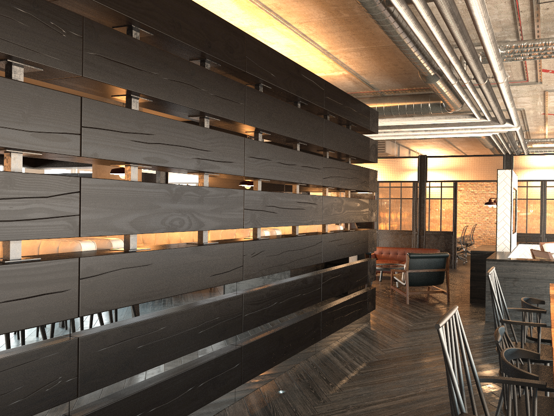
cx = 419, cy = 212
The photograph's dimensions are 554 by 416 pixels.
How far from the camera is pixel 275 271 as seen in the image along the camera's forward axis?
12.2ft

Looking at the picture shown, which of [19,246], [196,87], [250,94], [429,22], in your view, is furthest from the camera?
[250,94]

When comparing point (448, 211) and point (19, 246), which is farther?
point (448, 211)

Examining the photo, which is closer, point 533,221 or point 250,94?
point 250,94

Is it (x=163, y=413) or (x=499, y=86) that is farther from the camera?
(x=499, y=86)

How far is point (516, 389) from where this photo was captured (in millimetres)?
2586

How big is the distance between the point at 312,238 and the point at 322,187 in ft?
2.28

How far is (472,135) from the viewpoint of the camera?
7601mm

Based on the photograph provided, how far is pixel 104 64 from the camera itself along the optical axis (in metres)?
2.27

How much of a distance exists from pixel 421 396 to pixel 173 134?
100 inches

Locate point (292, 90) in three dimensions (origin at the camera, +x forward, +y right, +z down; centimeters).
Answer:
(394, -112, -106)

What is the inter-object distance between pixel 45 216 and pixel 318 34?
114 inches

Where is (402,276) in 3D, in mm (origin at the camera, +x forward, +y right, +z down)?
(7254, -270, 1030)

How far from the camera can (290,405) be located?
3.32m

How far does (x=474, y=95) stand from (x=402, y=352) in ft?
9.33

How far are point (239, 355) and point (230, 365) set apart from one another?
103mm

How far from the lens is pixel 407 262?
22.9 feet

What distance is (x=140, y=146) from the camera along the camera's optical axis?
248 cm

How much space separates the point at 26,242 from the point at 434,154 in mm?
11063

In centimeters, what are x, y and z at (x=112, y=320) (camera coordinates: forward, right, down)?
(239, -163, 58)

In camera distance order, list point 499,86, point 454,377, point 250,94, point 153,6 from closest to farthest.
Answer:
point 454,377, point 153,6, point 250,94, point 499,86

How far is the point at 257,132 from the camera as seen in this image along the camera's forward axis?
12.0 ft

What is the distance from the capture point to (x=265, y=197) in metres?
3.59
